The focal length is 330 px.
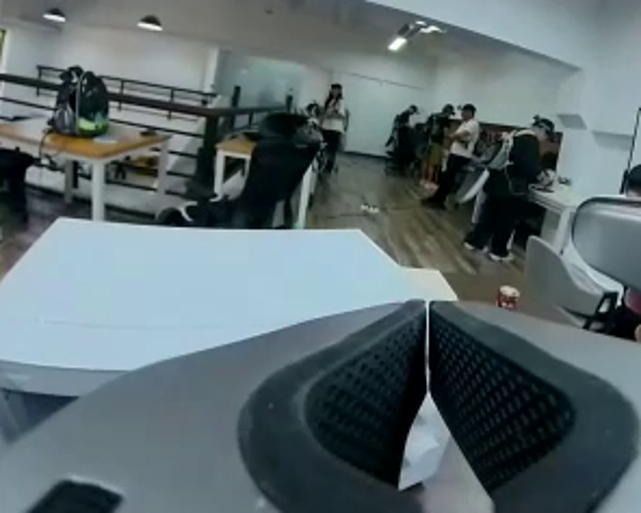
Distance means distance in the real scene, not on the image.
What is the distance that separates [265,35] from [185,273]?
15.635 ft

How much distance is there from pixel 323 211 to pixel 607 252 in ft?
11.618

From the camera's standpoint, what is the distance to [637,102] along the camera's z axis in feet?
5.623

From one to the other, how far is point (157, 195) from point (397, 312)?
9.710 ft

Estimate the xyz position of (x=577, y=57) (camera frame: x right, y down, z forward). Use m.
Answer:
(2.507, -1.868, 2.135)

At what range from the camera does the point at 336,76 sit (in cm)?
425.4

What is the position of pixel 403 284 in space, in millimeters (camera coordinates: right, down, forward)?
(100, 38, 409)

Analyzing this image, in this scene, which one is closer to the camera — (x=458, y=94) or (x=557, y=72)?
(x=557, y=72)

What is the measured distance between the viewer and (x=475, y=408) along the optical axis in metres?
0.088

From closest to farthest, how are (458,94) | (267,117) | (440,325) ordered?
(440,325) → (267,117) → (458,94)

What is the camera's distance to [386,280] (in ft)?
1.359

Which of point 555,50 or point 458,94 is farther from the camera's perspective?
point 458,94

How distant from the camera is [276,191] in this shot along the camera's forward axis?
1.822 m

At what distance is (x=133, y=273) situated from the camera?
351 millimetres

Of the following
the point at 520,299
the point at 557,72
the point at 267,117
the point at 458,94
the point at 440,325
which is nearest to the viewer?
the point at 440,325

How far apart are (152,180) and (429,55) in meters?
4.024

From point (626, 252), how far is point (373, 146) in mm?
4960

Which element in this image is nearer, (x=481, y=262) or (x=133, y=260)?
(x=133, y=260)

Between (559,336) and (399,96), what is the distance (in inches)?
196.22

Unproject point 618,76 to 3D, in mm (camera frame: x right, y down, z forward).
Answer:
(2718, -1507, 1858)

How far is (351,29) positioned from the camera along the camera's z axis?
3.927 meters

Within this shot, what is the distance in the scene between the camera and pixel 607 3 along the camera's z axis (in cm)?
173.6

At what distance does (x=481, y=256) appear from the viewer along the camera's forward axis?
2.978m
